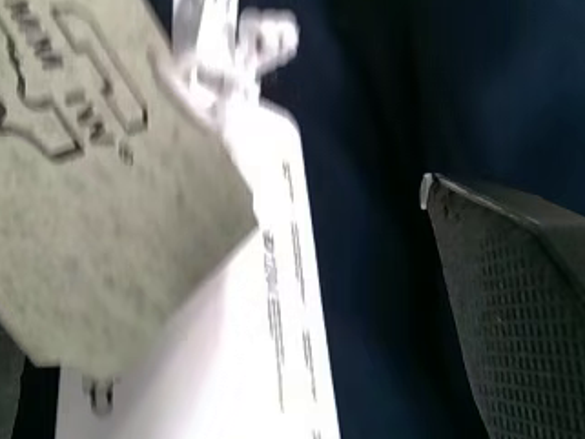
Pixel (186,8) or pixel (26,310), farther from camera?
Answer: pixel (186,8)
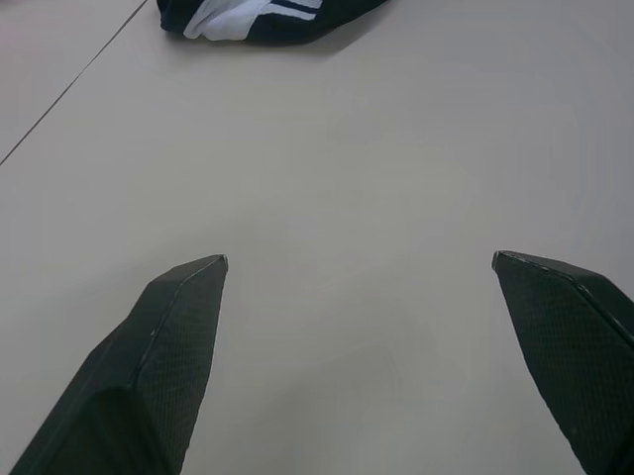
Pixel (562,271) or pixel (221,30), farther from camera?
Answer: pixel (221,30)
